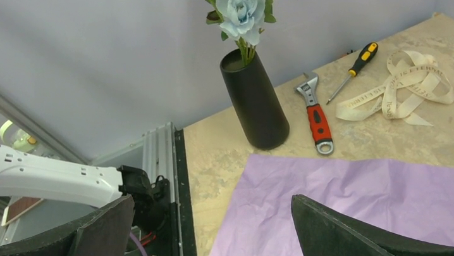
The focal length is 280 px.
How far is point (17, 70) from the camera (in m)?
0.624
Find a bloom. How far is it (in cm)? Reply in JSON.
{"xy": [240, 7], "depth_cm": 37.5}
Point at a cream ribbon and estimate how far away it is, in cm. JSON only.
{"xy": [417, 75], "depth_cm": 55.7}
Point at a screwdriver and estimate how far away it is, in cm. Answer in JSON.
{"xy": [367, 54], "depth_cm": 63.1}
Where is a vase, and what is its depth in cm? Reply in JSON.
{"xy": [250, 87], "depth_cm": 48.8}
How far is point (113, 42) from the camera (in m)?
0.618
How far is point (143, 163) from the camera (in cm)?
73.3
